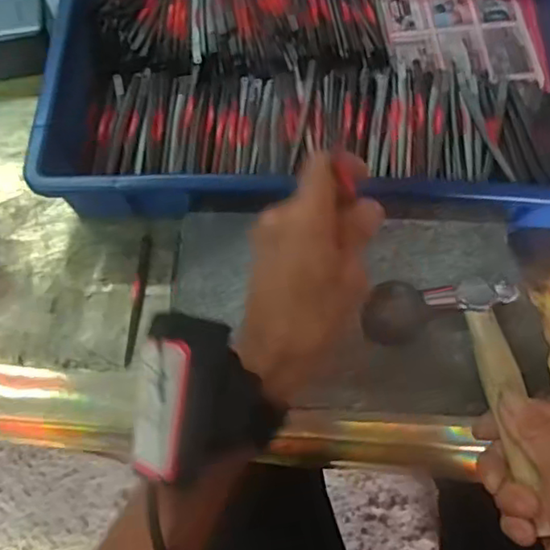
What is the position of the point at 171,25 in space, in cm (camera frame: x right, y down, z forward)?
(-8.9, -21.3, 50.0)

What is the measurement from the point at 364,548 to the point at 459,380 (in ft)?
2.00

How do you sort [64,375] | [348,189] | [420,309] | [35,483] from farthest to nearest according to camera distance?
[35,483] > [64,375] > [420,309] > [348,189]

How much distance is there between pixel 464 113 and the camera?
1.531ft

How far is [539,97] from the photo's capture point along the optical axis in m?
0.47

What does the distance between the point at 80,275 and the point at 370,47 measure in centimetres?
31.1

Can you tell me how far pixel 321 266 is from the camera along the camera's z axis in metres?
0.28

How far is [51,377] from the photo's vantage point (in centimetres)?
43.7

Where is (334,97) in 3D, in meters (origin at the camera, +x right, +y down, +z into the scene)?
(0.046, -0.140, 0.465)

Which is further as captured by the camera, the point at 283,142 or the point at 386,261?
the point at 283,142

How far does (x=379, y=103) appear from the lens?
18.48 inches

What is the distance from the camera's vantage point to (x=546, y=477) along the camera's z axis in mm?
317

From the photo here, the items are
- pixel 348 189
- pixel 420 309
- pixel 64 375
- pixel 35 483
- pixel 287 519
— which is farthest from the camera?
pixel 35 483

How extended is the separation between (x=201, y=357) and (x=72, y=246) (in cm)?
26.1

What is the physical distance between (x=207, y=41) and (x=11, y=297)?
10.34 inches

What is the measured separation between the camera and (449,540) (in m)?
0.49

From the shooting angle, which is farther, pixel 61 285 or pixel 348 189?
pixel 61 285

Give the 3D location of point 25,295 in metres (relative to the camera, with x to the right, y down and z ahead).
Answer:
(-0.191, 0.015, 0.453)

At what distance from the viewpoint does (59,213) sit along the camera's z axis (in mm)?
480

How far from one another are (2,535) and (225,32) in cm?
78.2

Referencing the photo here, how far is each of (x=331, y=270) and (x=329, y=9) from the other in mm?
331

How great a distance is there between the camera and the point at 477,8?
55.1 centimetres
